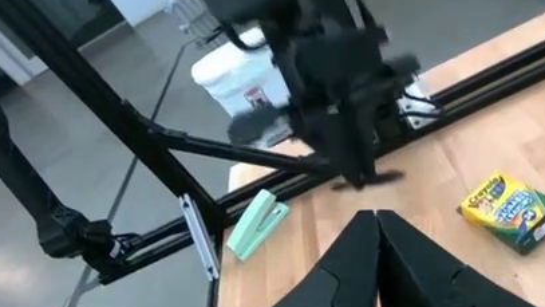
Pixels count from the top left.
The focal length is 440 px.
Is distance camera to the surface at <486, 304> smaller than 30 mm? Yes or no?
No.
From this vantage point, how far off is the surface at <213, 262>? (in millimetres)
Around 751 mm.
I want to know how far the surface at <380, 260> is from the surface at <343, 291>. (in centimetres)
Somewhere around 2 cm.
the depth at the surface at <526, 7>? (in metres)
Roughly 2.25 m from the viewpoint.
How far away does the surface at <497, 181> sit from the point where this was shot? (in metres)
Its depth is about 0.53 m.
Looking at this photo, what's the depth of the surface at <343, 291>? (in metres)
About 0.06 m.
